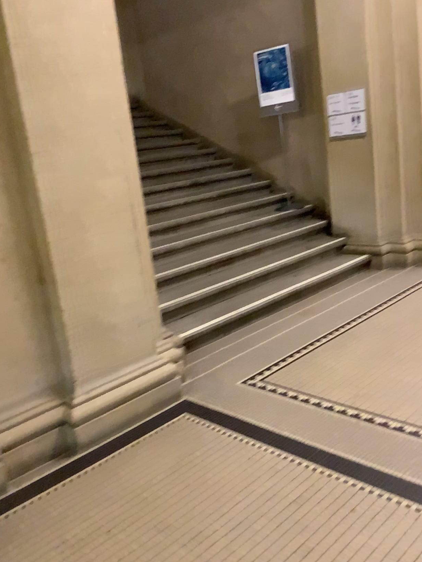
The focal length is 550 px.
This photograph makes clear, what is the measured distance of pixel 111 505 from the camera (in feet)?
7.89

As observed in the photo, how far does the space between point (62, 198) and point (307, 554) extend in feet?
6.33

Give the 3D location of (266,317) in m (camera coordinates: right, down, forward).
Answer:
(0.46, 0.30, 4.57)

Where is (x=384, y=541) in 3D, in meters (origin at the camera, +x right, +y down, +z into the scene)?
(0.63, 0.94, 1.99)

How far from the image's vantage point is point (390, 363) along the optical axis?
341 cm

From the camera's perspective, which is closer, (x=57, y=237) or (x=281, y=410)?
(x=57, y=237)

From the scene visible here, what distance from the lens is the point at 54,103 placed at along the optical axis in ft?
8.77

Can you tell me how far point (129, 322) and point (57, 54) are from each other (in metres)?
1.46

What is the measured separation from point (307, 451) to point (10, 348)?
5.00 feet

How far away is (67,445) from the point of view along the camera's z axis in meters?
2.88

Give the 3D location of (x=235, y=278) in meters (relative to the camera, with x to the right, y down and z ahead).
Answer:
(0.22, -0.02, 4.87)

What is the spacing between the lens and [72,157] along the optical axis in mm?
2767

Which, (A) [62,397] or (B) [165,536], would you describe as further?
(A) [62,397]

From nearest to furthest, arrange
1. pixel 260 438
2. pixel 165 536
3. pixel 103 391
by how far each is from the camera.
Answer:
1. pixel 165 536
2. pixel 260 438
3. pixel 103 391

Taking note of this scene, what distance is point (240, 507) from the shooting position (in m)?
2.27

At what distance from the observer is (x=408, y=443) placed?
255 centimetres

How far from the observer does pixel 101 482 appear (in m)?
2.59

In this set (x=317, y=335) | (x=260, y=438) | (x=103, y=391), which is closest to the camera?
(x=260, y=438)

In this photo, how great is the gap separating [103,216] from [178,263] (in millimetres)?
2097

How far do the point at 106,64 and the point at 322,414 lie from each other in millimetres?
2180

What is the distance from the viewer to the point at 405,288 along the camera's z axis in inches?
193

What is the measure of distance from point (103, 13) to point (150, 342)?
1852 mm
